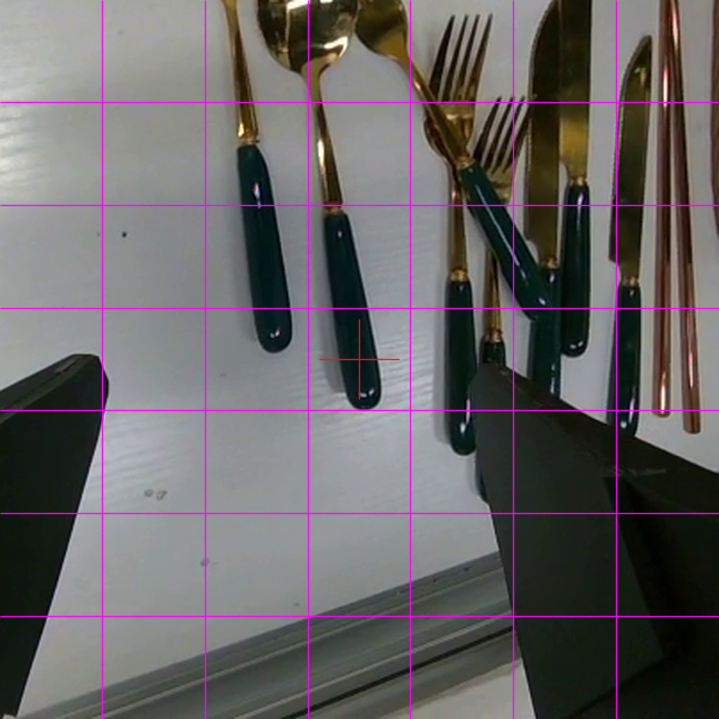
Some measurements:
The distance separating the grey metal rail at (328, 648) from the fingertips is 236 mm.
